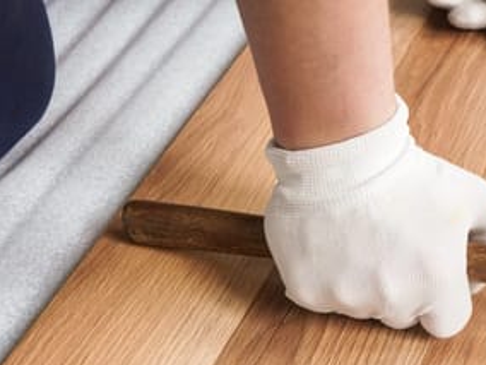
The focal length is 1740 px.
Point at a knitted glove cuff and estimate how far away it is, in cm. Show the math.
Location: (341, 160)
Edges: (279, 184), (409, 134)
Size in the image = sqrt((409 - 279)**2 + (184 - 134)**2) = 139 px
Physical size ~ 8.4 cm
Distance = focal length * physical size / size in the image = 1740 * 8.4 / 139 = 105.2 cm
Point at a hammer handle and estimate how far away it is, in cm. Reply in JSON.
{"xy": [252, 242], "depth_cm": 112.5}
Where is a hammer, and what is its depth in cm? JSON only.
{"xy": [481, 263], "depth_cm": 107.2}
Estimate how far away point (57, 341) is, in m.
1.13
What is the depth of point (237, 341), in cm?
112.3
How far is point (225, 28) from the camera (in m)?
1.35
